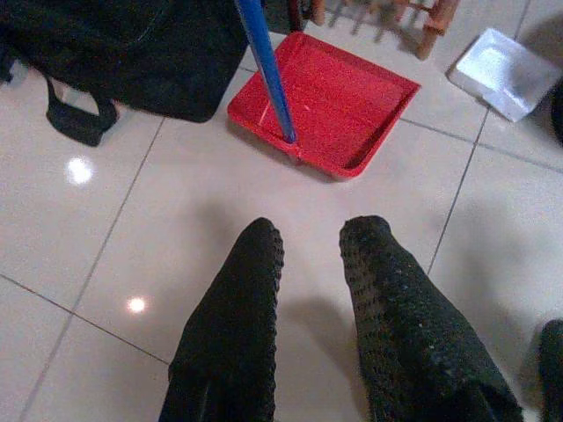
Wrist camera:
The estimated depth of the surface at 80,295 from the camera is 636 millimeters.
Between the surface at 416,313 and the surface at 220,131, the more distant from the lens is the surface at 220,131.
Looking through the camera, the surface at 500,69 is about 607 millimeters away.
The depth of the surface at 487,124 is 604 millimeters.
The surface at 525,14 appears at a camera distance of 614 millimeters.
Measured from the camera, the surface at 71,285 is 642 millimeters away.
